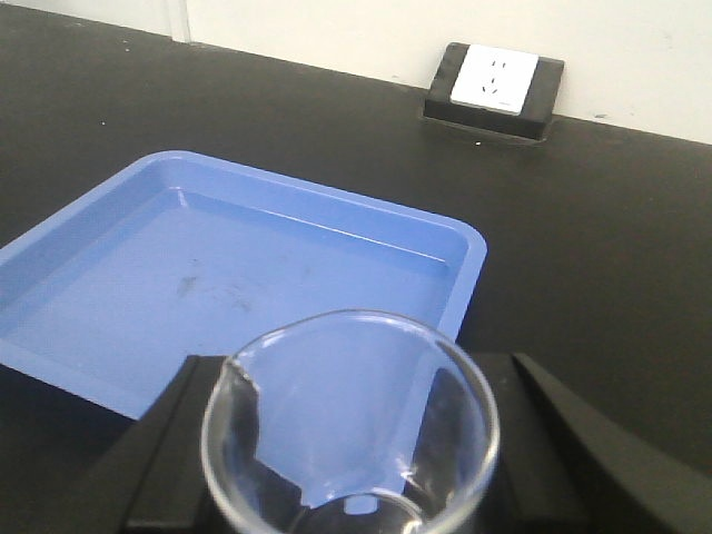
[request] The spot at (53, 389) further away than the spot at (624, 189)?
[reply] No.
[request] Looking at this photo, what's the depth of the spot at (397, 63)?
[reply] 0.773 m.
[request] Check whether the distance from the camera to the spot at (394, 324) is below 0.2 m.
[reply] Yes.
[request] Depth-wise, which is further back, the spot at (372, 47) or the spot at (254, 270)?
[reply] The spot at (372, 47).
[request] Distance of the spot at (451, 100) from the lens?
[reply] 0.676 m.
